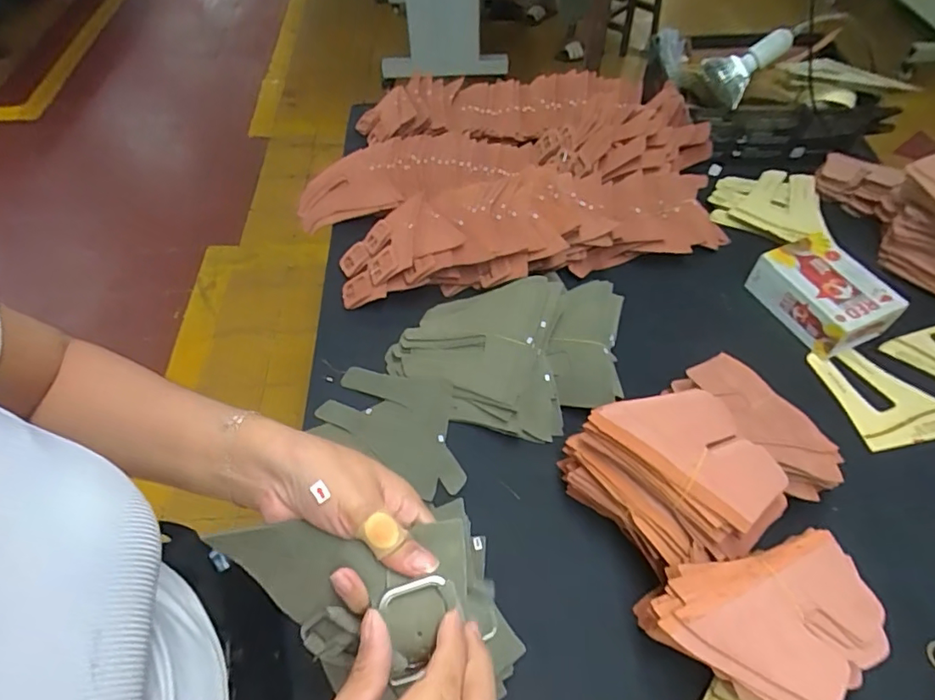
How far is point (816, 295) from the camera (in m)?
0.73
